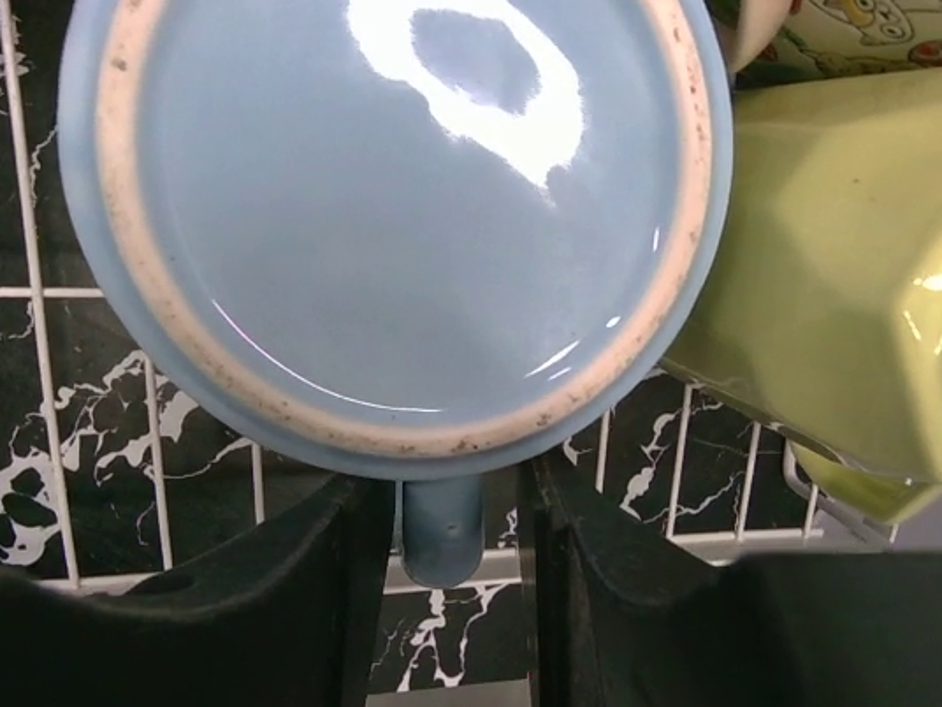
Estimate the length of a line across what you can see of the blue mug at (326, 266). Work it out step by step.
Physical size ≈ 8.8 cm
Edge pixels: (92, 266), (709, 266)
Size in the image = 709 - 92 = 617 px
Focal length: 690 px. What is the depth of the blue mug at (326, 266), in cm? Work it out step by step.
Depth = focal length · physical size / size in the image = 690 · 8.8 / 617 = 9.8 cm
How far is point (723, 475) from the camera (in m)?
0.281
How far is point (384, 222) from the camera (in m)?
0.094
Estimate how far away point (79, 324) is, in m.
0.218
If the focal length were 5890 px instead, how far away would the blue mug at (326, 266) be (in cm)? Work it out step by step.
Depth = focal length · physical size / size in the image = 5890 · 8.8 / 617 = 84.0 cm
